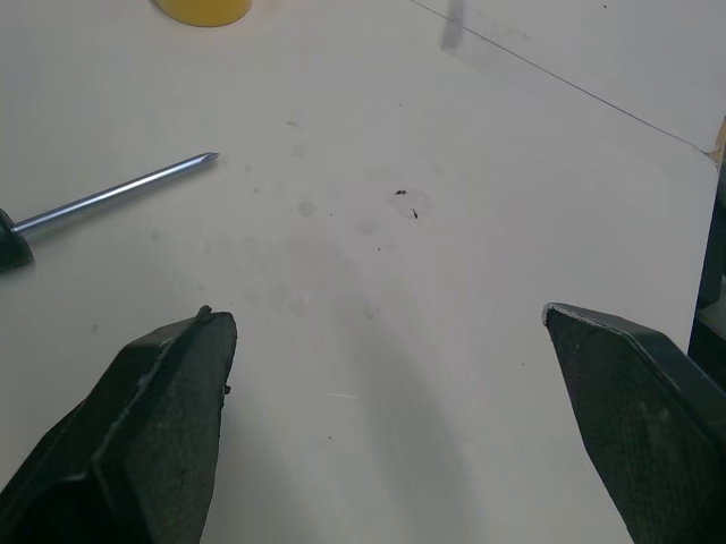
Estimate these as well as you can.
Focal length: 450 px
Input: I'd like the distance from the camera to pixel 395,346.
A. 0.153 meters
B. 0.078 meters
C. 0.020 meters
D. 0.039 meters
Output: A.
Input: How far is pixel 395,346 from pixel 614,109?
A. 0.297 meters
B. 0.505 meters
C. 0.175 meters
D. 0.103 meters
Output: C.
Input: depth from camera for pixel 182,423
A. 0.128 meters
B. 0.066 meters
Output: B.
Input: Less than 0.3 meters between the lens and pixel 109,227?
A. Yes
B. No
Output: A.
